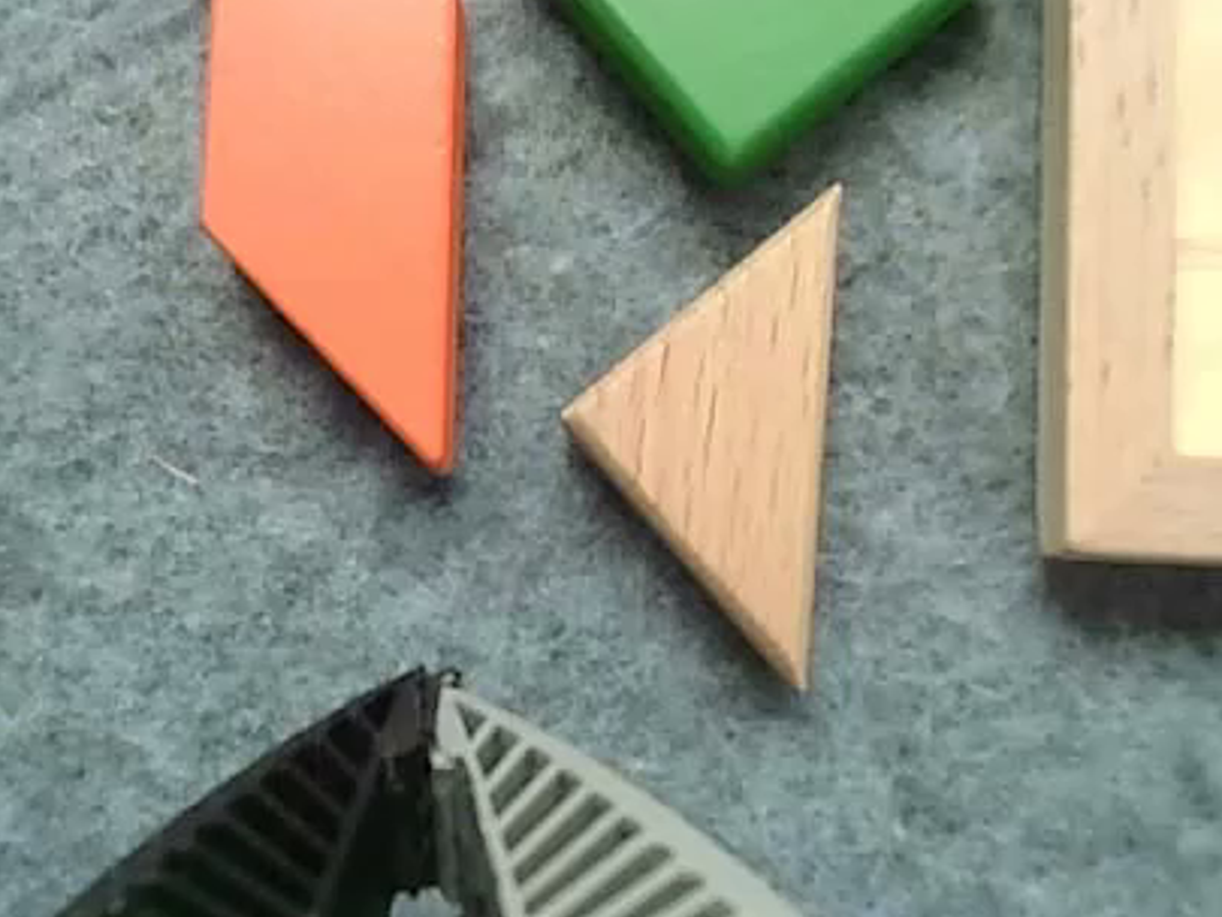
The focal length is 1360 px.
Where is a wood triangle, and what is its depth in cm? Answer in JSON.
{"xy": [734, 435], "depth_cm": 12.9}
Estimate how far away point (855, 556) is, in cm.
13.6
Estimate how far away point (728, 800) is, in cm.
13.5
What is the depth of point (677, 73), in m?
0.132
